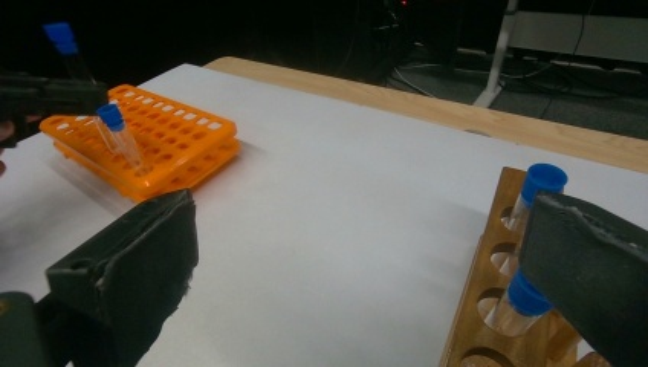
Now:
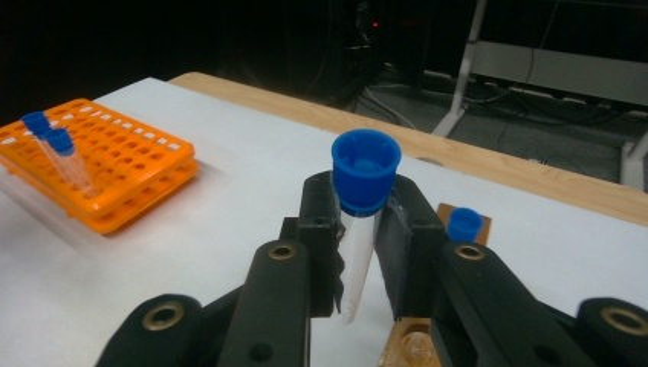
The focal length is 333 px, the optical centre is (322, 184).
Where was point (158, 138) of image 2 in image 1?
[199, 118]
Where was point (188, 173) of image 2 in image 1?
[230, 152]
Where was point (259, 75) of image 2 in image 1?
[287, 61]
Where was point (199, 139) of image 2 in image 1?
[239, 119]
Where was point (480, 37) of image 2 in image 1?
[519, 7]
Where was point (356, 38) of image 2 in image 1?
[385, 18]
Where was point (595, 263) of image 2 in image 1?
out of view
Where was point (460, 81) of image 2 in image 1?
[497, 57]
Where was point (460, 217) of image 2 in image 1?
[541, 173]
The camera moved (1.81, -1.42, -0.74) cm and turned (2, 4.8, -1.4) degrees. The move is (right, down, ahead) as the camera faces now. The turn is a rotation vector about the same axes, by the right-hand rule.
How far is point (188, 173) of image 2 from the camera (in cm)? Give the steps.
Match in image 1: (230, 152)
Lens distortion: small
Corrected for the turn = (230, 152) rotated by (-2, -4.8, 1.4) degrees = (200, 160)
Parallax in y = 160 - 173 = -13 px
Pixels from centre = 160 - 184 = -24 px
Depth = (focal length · move down - pixels from centre · move ahead) / parallax = (333 · (-1.42) - (-24) · (-0.74)) / (-13) = (-472.86 - 17.76) / (-13) = -490.62 / (-13) = 37.7 cm
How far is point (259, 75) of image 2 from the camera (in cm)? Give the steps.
Match in image 1: (287, 61)
Lens distortion: small
Corrected for the turn = (287, 61) rotated by (-2, -4.8, 1.4) degrees = (262, 72)
Parallax in x = 262 - 259 = 3 px, too small to triangulate
Depth by eye ≈ 164.8 cm
